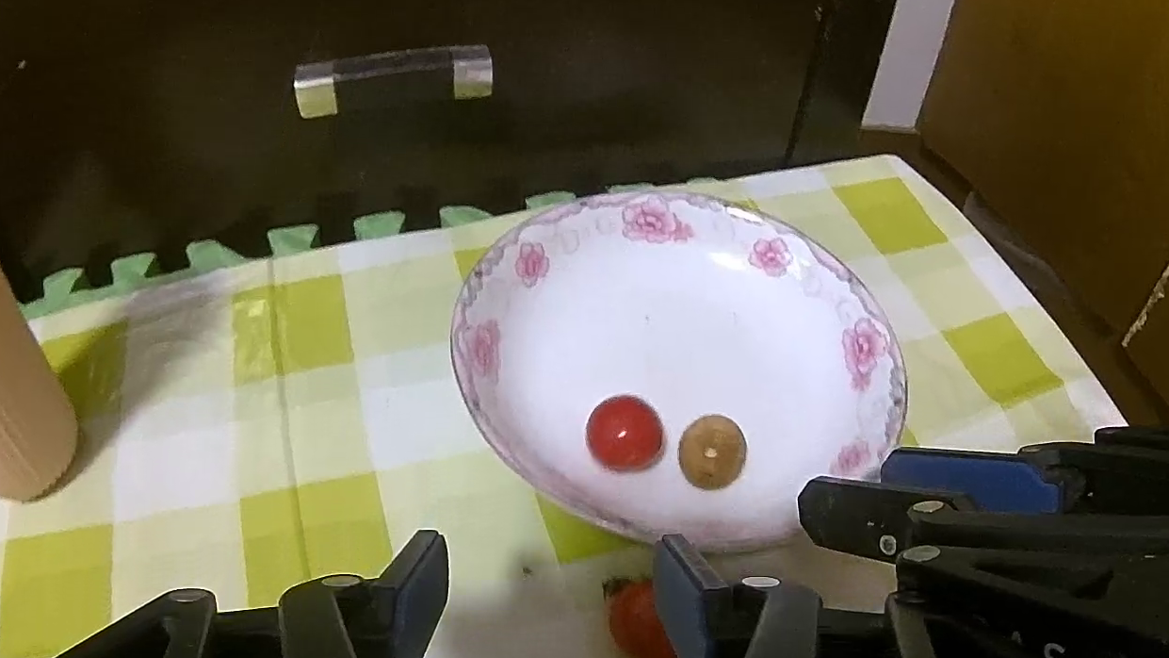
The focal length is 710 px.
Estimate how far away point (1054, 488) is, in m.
0.140
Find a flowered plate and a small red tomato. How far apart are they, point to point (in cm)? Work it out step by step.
Flowered plate: at (695, 305), depth ≈ 31.7 cm
Small red tomato: at (622, 424), depth ≈ 24.9 cm
Difference in the image plane ≈ 6.5 cm
Depth difference = 31.7 − 24.9 = 6.8 cm
Straight-line distance = √(difference in the image plane² + depth difference²) = √(6.5² + 6.8²) = 9.4 cm
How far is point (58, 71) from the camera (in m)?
0.243
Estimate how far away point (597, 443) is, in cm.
25.1
